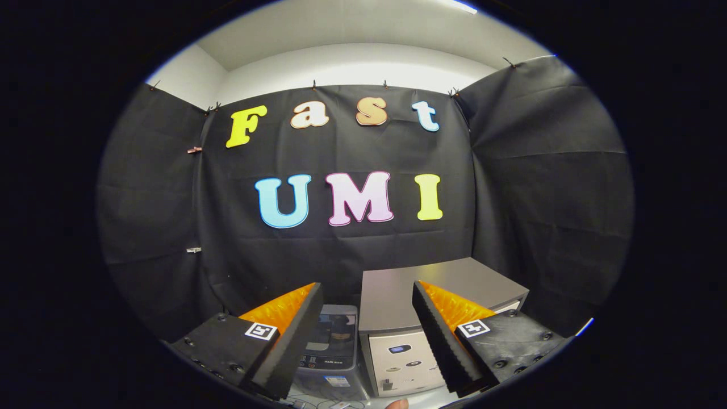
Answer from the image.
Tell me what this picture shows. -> A fisheye view past two gripper fingers shows a grey box and a dark machine in front of black cloth hung with colourful letters.
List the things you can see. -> There are colourful cut-out letters, black cloth, a grey cabinet-like box, a dark machine beside it, and two orange and black gripper fingers with square markers.
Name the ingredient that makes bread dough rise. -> Yeast
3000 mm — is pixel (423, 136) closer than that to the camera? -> yes
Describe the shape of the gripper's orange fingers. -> They are wedge-shaped, looking roughly triangular and tapering to a point.
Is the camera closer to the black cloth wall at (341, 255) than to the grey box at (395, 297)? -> no
